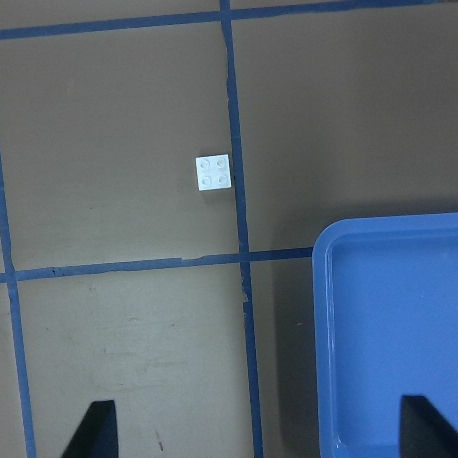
- 53 cm forward along the gripper axis — would that still leave it short of the blue tray at [426, 297]? Answer in JSON.
- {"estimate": false}
- Which direction and how far sideways to align the fingertips with the blue tray at [426, 297], in centimetres? Round it. Answer in JSON. Use signs: + is left.
- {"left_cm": -20}
